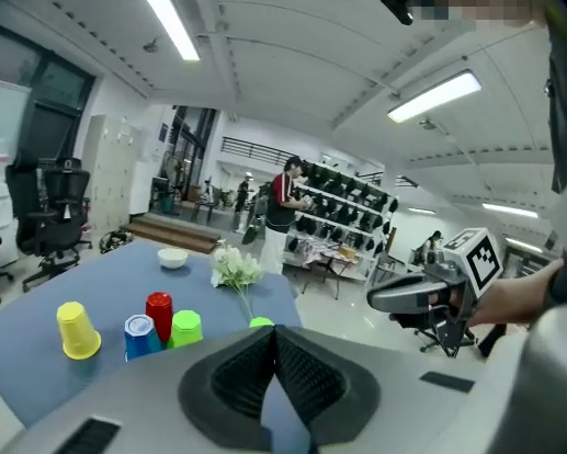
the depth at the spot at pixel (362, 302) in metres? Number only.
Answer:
2.42
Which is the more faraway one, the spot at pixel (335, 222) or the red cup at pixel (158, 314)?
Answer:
spot at pixel (335, 222)
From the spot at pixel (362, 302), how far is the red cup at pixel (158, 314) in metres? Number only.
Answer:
2.88
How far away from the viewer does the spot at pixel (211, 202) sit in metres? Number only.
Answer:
3.37
